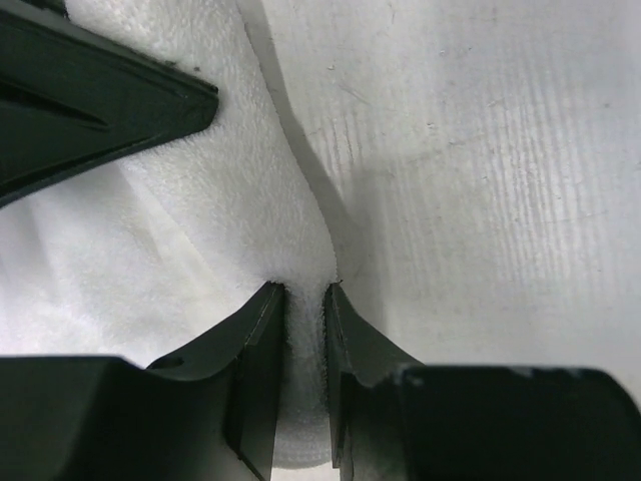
Query: Need to know if point (x=367, y=234) is further from the camera than point (x=518, y=61). Reply YES or NO.
Result: YES
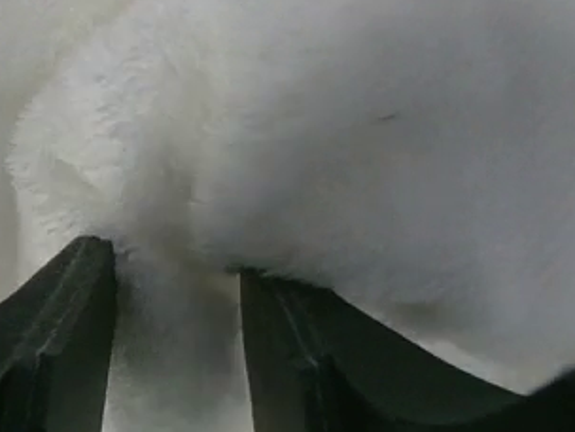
Query: Need to know if point (x=212, y=368) is further from the camera than point (x=456, y=124). Reply YES or NO.
Result: YES
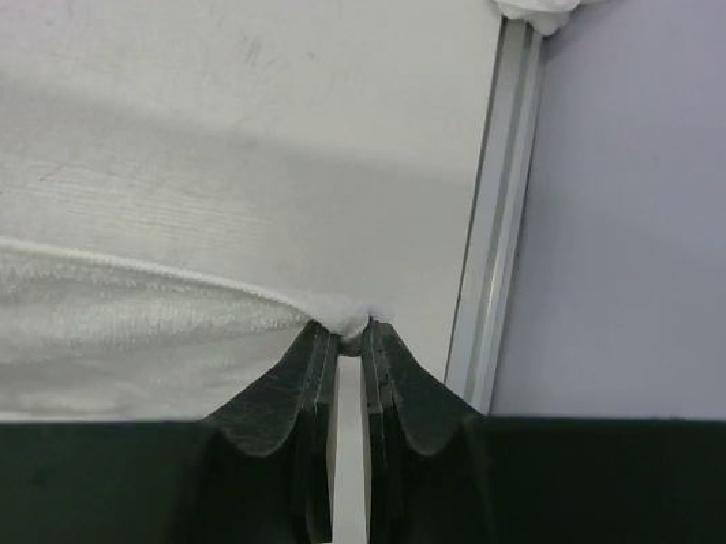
Query: Need to know if point (x=224, y=266) is further from the camera than point (x=598, y=382). Reply YES or NO.
Result: YES
